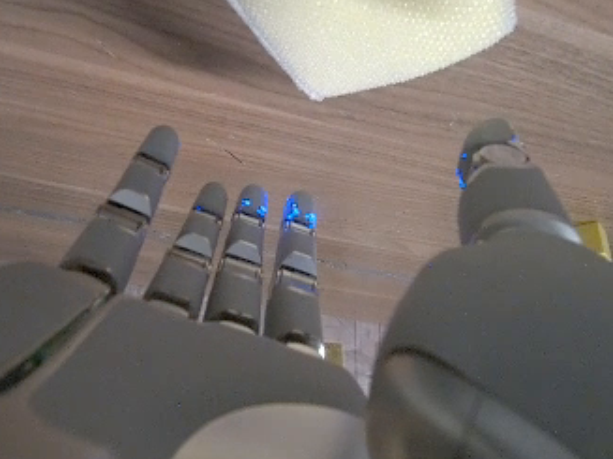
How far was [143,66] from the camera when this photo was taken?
0.233 m

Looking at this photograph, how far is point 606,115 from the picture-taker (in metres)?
0.261

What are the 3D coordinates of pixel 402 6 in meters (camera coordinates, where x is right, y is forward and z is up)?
(0.038, 0.173, 0.085)

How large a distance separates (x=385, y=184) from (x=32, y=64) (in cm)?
25.9

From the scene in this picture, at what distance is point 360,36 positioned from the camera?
0.186 metres

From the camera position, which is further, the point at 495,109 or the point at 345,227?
the point at 345,227

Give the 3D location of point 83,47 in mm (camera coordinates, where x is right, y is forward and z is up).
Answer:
(-126, 221, 95)

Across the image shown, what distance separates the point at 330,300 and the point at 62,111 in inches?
18.86

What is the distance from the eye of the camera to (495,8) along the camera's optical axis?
17.6 centimetres

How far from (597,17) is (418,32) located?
8.6cm

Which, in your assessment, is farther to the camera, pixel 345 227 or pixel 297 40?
pixel 345 227

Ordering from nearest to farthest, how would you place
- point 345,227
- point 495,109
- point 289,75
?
point 289,75
point 495,109
point 345,227

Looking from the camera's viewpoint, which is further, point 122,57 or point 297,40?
point 122,57

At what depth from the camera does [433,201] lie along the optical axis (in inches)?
14.37

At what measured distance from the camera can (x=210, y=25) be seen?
207 millimetres

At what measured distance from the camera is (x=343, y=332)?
745 mm

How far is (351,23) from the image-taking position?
0.180 meters

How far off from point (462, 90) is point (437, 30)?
7.2 centimetres

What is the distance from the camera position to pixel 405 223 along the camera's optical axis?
0.403 metres

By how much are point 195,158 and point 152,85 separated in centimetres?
7.9

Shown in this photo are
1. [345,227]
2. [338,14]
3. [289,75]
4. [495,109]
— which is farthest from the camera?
[345,227]

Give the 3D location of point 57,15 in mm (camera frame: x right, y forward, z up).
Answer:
(-130, 202, 103)

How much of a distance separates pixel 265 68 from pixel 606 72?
178 millimetres
